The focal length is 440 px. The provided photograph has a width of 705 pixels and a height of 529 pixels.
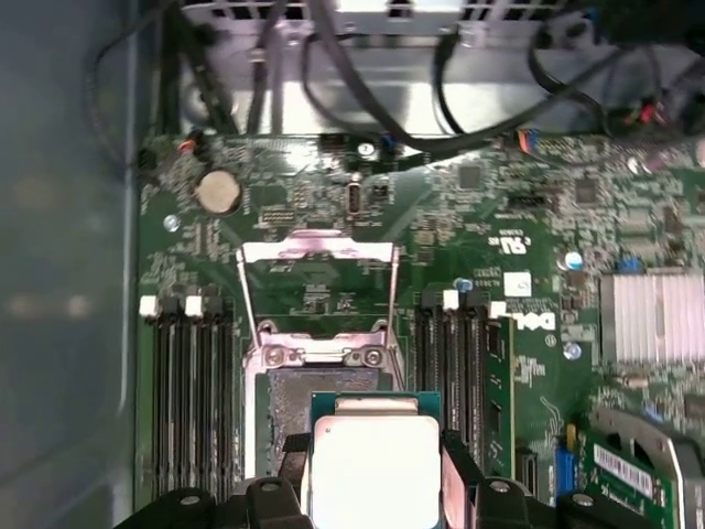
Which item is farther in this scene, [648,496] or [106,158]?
[106,158]

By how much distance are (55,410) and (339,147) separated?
16.1 centimetres

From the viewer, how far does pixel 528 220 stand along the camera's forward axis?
0.215m

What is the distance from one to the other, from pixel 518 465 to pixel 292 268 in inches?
5.55

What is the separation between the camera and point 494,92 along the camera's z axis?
0.232 metres

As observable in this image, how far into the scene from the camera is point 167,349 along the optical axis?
0.677ft

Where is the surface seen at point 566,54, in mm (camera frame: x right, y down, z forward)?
(118, -117, 235)

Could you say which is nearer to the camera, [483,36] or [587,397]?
[587,397]

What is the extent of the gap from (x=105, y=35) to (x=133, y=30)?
1.5cm

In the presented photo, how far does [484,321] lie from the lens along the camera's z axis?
0.204 metres

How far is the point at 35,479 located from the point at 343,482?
10.3 centimetres

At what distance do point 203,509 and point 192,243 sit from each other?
14.1cm

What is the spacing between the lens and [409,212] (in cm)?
21.5

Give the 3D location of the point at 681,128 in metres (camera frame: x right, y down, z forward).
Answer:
(0.166, -0.071, 0.217)

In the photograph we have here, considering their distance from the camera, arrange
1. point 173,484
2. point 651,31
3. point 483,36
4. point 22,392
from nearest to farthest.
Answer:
point 22,392, point 651,31, point 173,484, point 483,36

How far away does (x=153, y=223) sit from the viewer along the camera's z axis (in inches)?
8.38

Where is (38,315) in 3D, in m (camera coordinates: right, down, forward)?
(-0.105, 0.016, 0.145)

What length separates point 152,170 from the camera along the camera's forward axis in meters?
0.210

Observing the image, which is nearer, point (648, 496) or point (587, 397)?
point (648, 496)

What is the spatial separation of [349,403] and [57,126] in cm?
14.4

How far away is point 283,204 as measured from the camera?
8.44 inches

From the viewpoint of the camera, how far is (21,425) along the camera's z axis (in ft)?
0.453

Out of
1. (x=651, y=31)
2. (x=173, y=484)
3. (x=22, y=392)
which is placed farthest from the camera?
(x=173, y=484)
